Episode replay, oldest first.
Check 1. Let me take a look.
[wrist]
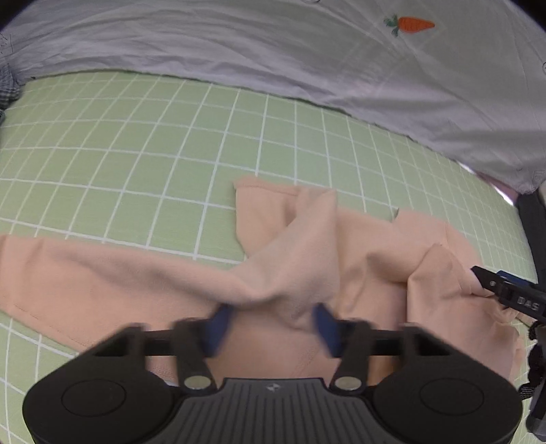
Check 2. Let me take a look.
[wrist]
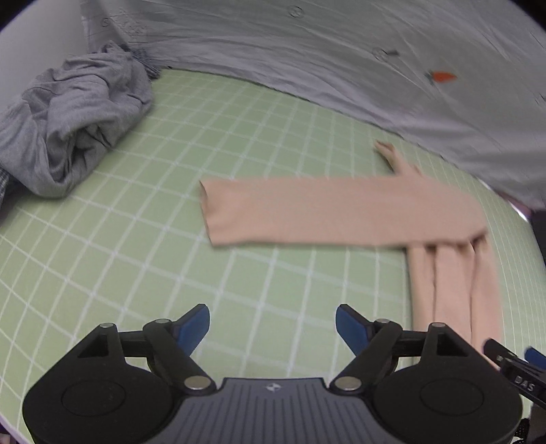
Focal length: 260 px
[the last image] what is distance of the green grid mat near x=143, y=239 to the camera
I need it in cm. 23.5 cm
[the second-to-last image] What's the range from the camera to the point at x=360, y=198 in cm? 25.4 cm
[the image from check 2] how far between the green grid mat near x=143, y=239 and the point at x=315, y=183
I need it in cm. 22.1 cm
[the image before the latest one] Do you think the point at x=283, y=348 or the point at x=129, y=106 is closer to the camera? the point at x=283, y=348
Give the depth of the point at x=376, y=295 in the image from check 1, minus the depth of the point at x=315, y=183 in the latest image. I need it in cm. -13.3 cm
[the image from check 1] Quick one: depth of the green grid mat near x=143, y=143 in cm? 21.5 cm
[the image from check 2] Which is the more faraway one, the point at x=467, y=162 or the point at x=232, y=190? the point at x=467, y=162
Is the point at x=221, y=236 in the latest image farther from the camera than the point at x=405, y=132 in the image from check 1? no
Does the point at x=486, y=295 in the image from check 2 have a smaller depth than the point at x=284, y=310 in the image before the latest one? no
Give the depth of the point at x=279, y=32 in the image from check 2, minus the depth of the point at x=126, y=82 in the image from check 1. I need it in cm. 14.0 cm
